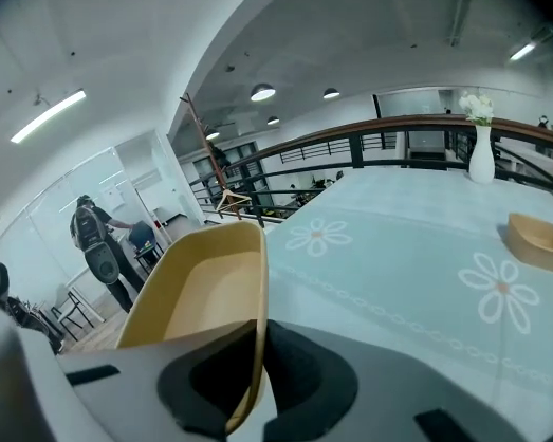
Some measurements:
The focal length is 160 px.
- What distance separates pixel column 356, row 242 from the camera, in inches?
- 12.1 inches
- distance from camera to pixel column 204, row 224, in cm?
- 337.0 centimetres
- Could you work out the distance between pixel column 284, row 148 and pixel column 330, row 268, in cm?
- 115.6 centimetres
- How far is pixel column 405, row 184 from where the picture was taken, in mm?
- 491 millimetres
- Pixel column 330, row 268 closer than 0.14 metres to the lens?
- No
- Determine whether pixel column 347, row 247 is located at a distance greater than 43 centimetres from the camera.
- No
